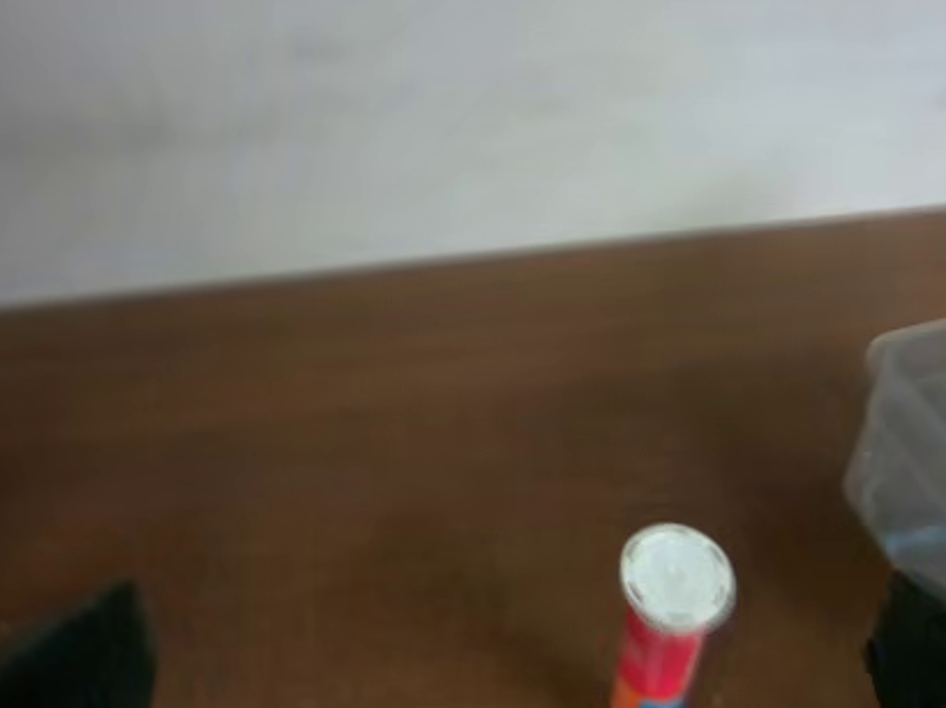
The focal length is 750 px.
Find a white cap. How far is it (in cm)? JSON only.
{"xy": [679, 582], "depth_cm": 23.0}
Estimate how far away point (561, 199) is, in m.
0.58
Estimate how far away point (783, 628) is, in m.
0.36
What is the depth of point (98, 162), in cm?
51.0
